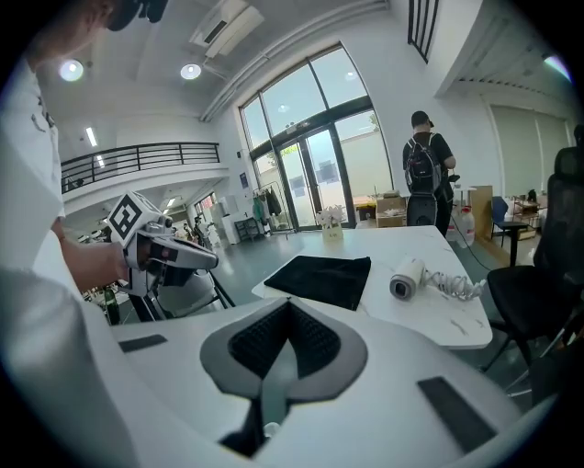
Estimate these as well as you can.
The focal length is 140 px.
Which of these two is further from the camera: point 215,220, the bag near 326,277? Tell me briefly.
point 215,220
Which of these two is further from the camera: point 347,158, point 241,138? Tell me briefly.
point 241,138
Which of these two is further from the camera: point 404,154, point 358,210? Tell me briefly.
point 358,210
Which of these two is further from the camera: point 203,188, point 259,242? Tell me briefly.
point 203,188
